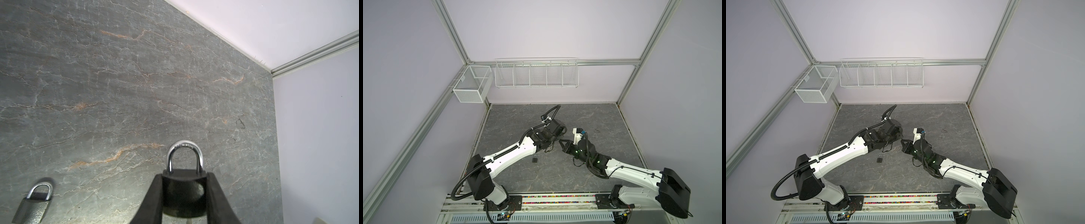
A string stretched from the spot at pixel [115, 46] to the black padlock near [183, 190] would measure thirty-three centimetres.
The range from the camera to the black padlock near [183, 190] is eight centimetres.
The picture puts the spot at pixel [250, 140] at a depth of forty-six centimetres.
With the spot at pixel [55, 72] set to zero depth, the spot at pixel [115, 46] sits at six centimetres.
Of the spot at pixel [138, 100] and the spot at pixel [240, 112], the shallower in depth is the spot at pixel [138, 100].
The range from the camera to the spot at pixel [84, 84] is twenty-five centimetres.
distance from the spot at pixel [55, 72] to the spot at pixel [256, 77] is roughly sixty-six centimetres
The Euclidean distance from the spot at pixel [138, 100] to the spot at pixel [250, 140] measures forty centimetres.
